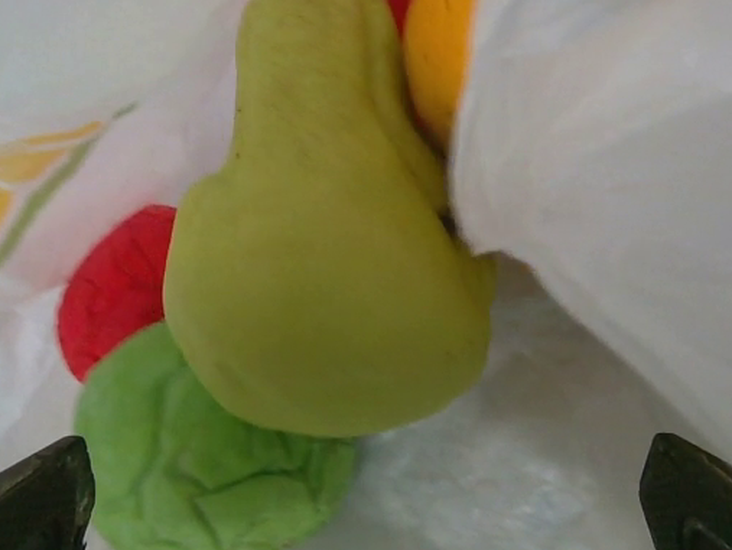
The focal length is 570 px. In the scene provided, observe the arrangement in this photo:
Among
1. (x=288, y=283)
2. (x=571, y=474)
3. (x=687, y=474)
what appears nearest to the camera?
(x=687, y=474)

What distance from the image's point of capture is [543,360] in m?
0.137

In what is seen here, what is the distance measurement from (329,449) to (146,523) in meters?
0.045

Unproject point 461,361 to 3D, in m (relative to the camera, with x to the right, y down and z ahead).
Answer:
(0.019, 0.017, 0.112)

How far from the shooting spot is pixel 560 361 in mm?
135

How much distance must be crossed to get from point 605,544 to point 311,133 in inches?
4.18

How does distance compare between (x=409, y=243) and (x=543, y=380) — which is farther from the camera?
(x=543, y=380)

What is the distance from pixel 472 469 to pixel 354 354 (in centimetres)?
5.8

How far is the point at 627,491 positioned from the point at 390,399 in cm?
5.7

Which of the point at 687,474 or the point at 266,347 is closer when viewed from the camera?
the point at 687,474

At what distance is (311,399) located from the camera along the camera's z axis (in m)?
0.108

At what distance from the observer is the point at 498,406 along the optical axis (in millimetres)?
142

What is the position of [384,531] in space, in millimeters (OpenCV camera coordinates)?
(5, 70, 155)

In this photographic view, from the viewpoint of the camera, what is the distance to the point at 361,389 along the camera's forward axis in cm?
10.9

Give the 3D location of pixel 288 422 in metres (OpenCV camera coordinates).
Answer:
(-0.015, 0.029, 0.111)

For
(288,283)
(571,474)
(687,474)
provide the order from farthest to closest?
(571,474) > (288,283) > (687,474)

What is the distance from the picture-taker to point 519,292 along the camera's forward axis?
5.67 inches

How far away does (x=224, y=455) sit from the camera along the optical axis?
12.8 cm

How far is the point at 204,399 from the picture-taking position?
12.8cm

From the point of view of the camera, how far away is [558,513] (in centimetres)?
12.9

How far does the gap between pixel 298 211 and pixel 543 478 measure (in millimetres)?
85

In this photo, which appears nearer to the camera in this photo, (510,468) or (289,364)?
(289,364)

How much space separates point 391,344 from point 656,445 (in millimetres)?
47
